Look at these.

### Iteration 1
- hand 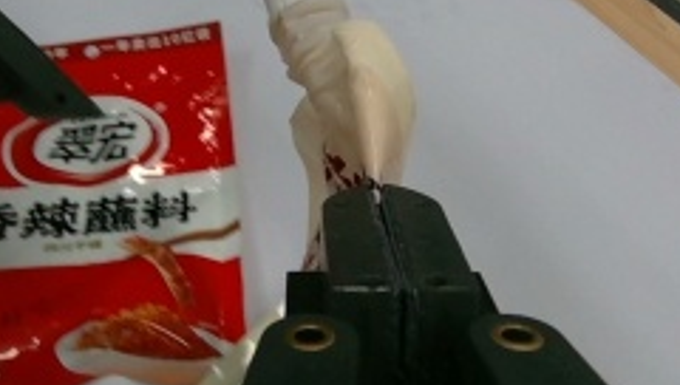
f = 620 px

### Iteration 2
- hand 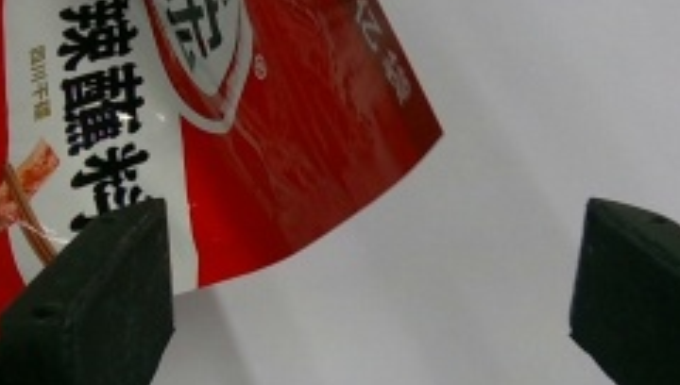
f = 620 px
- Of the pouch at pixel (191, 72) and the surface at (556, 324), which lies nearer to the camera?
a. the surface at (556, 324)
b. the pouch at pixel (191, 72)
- b
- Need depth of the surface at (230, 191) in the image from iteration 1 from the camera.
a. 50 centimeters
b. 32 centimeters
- b
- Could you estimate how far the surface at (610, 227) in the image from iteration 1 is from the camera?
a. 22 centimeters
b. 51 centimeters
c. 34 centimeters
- c
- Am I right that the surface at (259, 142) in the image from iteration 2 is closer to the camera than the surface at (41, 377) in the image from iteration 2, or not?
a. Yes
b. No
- b
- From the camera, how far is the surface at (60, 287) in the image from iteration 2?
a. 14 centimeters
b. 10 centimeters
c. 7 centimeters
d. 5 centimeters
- c
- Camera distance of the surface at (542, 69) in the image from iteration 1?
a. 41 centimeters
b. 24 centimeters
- a
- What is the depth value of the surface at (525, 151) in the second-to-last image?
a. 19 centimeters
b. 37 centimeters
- b
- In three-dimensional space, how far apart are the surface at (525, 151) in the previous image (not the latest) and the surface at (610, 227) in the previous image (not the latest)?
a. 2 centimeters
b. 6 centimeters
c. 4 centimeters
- b
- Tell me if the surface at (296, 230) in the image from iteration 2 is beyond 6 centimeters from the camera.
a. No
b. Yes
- b
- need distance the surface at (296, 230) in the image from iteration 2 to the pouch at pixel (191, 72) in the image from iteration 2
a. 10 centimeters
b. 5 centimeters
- b
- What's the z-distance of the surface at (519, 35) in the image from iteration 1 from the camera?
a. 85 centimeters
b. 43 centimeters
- b
